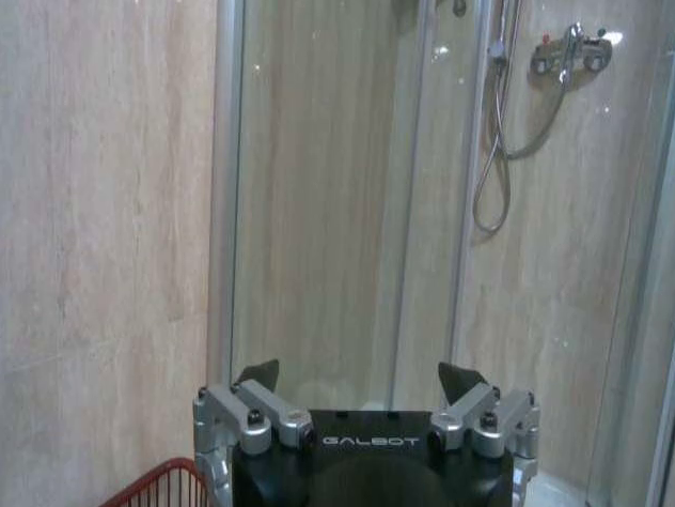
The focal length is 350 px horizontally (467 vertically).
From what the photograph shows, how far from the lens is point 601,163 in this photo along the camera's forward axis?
785mm

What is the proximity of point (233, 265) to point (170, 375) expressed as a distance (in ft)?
0.459

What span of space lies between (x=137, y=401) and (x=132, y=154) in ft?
0.762

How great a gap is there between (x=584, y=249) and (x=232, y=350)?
0.781 meters

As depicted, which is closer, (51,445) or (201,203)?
(51,445)

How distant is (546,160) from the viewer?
83.3 centimetres

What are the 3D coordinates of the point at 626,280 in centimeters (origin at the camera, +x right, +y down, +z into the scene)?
(62.9, 4.4, 75.6)

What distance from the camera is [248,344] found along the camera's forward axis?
0.536 m

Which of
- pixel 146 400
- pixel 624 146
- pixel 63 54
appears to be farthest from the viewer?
pixel 624 146

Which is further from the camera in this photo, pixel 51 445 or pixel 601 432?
pixel 601 432

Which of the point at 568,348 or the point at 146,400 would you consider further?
the point at 568,348

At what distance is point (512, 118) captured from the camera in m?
0.867

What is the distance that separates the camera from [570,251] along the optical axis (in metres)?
0.807

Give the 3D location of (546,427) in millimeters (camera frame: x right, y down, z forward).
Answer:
(490, 306, 815)

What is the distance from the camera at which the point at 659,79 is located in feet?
2.443

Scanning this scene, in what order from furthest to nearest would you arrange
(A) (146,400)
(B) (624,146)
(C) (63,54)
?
(B) (624,146), (A) (146,400), (C) (63,54)

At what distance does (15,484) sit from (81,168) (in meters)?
0.249

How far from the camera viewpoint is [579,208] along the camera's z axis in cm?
80.1

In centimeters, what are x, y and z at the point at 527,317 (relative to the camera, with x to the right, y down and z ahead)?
(46.0, 11.6, 84.6)

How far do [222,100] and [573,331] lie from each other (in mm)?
824

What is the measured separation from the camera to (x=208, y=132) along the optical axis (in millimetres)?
490

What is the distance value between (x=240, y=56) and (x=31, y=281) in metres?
0.313

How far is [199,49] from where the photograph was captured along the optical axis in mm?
466
